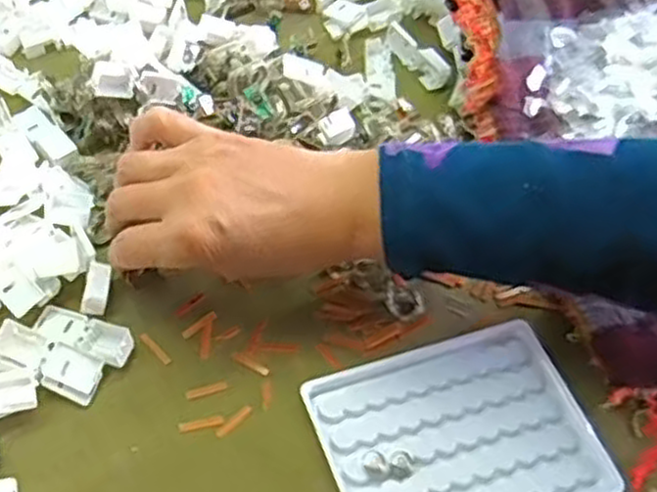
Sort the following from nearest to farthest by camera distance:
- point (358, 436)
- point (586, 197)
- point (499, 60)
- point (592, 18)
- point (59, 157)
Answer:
point (586, 197)
point (358, 436)
point (59, 157)
point (499, 60)
point (592, 18)

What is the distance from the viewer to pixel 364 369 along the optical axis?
40.2 centimetres

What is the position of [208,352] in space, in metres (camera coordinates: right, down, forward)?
(-0.065, 0.056, 0.395)

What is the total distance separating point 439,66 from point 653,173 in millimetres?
207

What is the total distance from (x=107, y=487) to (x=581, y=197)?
0.250m

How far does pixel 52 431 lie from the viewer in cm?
36.0

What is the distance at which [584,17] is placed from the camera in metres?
0.539

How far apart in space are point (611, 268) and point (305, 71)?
0.730 ft

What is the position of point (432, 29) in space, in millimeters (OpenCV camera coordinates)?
(71, -154, 546)

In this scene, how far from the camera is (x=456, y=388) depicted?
0.404 m

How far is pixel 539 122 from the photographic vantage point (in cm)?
49.2

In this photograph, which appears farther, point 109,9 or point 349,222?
point 109,9

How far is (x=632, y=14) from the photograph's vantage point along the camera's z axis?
545mm

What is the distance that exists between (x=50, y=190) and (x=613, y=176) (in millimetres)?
294

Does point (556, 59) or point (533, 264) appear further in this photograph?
point (556, 59)

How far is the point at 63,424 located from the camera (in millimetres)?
363

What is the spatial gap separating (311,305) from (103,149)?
0.525ft

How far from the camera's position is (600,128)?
491 mm

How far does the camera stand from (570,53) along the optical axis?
521 millimetres

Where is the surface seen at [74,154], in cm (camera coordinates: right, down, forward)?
(-15.6, -5.7, 44.2)

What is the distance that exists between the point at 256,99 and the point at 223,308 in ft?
0.405

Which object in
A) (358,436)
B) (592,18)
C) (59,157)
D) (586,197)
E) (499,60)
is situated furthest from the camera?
(592,18)

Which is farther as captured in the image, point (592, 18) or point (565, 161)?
point (592, 18)
